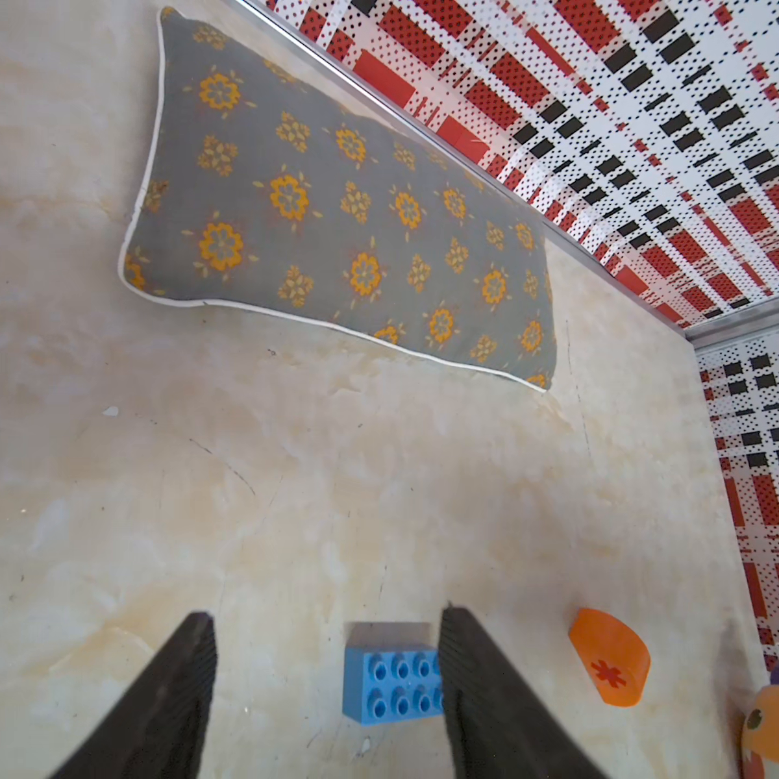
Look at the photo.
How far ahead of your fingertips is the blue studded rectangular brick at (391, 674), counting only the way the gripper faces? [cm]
8.9

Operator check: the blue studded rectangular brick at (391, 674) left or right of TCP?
right

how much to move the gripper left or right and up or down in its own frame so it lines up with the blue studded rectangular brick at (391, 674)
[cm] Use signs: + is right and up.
(3.6, -15.9)

